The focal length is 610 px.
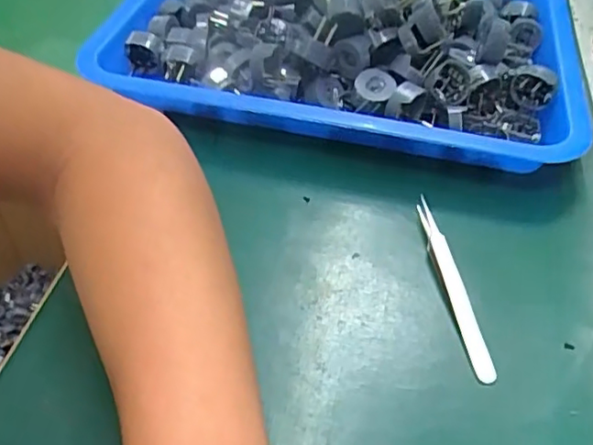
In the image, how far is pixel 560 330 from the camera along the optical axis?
0.302 metres

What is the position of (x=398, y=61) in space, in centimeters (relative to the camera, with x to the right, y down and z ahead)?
(6.6, -10.5, 39.8)

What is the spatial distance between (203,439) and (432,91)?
0.263m

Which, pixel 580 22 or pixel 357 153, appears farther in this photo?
pixel 580 22

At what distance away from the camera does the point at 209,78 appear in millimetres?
404

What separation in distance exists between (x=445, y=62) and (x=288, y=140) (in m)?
0.113

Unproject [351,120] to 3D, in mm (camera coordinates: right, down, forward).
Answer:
(33, -61, 369)

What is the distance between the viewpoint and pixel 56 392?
0.257 m

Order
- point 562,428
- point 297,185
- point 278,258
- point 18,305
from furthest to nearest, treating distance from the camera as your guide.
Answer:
1. point 18,305
2. point 297,185
3. point 278,258
4. point 562,428

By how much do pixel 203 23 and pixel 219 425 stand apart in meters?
0.332

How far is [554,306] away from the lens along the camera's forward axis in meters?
0.312

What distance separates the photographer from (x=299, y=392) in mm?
274

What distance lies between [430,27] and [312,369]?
234 mm

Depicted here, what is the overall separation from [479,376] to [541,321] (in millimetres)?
50

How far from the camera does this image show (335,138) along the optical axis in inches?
15.42

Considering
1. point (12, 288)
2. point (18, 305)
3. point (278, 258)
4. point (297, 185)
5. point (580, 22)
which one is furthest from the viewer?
point (12, 288)

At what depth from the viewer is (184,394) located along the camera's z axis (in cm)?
21.6

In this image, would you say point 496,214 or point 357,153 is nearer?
point 496,214

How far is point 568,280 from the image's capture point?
0.325 m

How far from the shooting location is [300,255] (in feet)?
1.101

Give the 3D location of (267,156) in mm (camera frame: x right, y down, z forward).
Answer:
(-19, -43, 396)

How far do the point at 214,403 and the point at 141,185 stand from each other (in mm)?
102

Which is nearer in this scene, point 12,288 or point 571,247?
point 571,247
